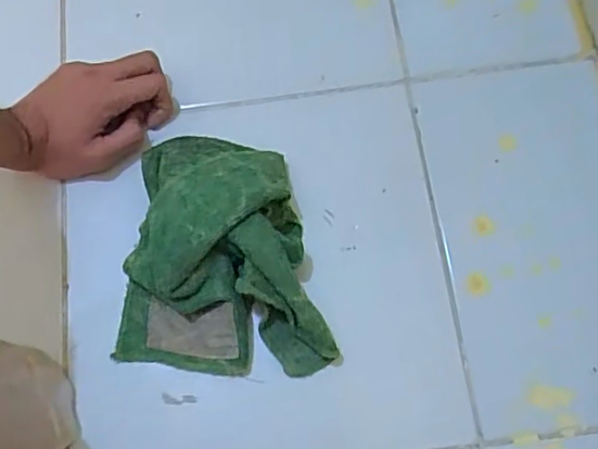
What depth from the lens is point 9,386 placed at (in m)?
0.456

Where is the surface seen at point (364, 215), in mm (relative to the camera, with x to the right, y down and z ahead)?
(52, -7, 507)

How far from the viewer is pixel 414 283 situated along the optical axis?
0.489 m

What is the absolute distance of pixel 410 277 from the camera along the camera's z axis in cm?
49.0

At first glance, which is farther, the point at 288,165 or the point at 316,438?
the point at 288,165

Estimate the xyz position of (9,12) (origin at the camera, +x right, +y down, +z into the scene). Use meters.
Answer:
(-0.399, -0.292, 0.873)

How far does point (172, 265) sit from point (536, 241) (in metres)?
0.281

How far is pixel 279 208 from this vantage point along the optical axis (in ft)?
1.577

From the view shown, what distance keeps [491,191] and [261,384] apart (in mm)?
237

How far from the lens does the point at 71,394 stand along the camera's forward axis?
1.536 ft

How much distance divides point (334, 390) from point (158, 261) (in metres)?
0.162

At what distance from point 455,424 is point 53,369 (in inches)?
11.69

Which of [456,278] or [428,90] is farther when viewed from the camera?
[428,90]

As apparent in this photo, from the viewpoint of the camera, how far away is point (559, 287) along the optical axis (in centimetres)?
48.3

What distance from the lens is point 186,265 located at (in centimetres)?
46.1

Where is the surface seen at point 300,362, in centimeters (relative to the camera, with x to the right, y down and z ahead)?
(0.1, 10.3, 47.3)

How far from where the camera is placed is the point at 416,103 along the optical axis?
533 millimetres

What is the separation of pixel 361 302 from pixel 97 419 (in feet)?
0.710

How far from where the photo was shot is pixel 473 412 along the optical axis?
0.458 m

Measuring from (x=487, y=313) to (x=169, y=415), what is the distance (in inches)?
9.83

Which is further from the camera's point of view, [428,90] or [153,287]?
[428,90]
